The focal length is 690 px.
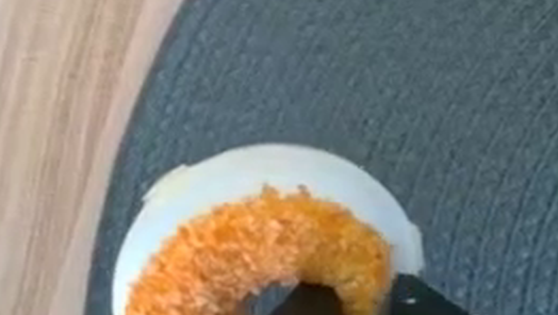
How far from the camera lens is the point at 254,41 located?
153mm

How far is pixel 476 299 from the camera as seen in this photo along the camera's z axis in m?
0.135

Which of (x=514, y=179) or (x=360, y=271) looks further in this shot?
(x=514, y=179)

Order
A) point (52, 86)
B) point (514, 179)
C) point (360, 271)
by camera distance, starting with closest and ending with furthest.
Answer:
1. point (360, 271)
2. point (514, 179)
3. point (52, 86)

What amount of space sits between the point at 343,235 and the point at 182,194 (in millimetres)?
25

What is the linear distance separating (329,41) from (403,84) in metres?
0.019

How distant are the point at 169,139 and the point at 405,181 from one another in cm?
5.2

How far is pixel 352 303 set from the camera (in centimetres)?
9.7

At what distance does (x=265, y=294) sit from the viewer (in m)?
0.102

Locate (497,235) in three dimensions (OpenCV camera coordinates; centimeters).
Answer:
(4.4, 1.6, 13.7)

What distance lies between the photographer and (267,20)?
154 millimetres

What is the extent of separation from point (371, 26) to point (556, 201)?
0.174 feet

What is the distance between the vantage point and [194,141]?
0.151 m

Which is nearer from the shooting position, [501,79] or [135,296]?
[135,296]

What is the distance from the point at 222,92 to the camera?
152 millimetres

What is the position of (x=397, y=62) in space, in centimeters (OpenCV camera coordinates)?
(2.5, -2.0, 14.7)

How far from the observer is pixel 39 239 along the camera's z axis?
15.3cm

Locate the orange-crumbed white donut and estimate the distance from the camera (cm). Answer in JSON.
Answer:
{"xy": [248, 288], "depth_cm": 9.7}
